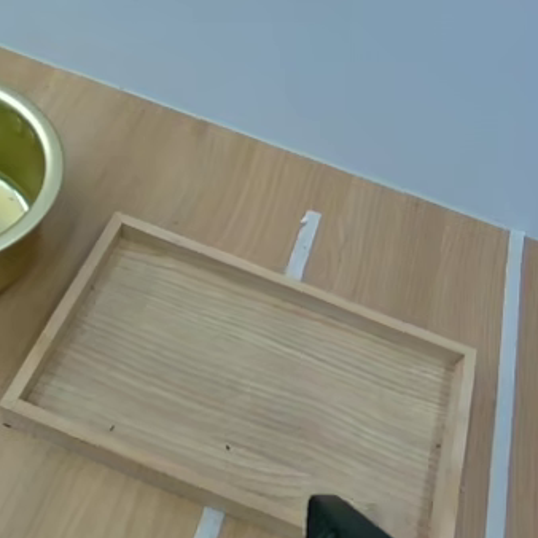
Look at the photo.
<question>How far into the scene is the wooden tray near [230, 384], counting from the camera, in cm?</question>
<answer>39</answer>
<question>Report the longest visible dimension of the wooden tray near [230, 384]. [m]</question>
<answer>0.26</answer>
